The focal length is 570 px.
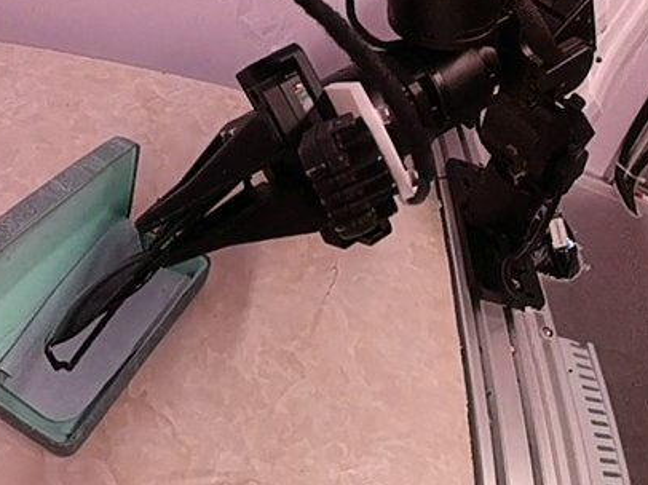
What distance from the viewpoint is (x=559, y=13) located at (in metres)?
0.269

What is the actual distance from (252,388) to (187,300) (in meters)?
0.072

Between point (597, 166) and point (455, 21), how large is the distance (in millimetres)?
554

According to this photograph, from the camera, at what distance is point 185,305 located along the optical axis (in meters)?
0.345

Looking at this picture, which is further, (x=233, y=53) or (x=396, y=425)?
(x=233, y=53)

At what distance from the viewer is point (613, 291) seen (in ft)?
1.676

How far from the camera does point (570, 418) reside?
369 mm

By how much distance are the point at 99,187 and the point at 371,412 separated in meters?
0.210

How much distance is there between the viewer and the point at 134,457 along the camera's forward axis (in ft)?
0.863

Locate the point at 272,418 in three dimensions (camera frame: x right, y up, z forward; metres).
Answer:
(-0.029, -0.099, 0.306)

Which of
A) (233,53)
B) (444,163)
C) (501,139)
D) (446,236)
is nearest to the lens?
(501,139)

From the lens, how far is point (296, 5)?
23.79 inches

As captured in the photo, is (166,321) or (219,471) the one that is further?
(166,321)

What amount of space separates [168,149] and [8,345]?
24.8cm

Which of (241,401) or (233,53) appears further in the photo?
(233,53)

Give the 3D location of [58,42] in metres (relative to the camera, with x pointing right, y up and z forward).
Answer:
(-0.331, 0.260, 0.632)

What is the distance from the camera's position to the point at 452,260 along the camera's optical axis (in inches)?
18.47

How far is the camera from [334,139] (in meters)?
0.178

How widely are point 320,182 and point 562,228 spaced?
440 millimetres

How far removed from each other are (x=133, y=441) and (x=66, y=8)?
1.837 ft

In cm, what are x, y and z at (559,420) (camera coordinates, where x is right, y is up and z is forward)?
(16.9, -12.3, 36.4)

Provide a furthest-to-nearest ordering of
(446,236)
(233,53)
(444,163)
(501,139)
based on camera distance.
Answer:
(233,53)
(444,163)
(446,236)
(501,139)

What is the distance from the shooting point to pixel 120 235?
34.7 centimetres
